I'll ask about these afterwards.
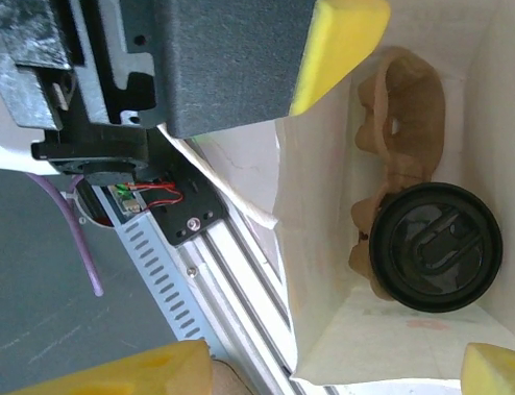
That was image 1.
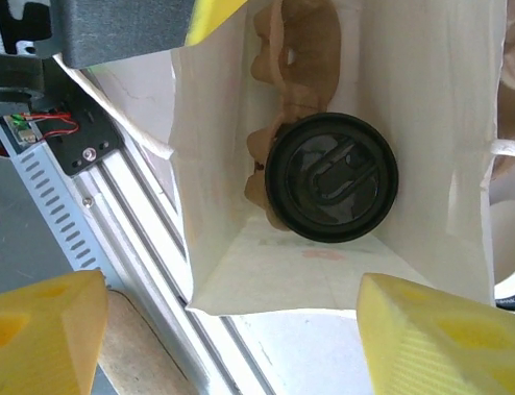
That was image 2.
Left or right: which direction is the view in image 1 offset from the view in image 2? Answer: Left
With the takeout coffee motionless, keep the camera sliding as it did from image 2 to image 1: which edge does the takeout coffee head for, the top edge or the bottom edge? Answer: The bottom edge
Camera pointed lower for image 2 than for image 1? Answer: Yes
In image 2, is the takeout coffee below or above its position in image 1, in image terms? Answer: Above
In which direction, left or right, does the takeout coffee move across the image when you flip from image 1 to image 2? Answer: Left
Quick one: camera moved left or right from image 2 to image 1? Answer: Left
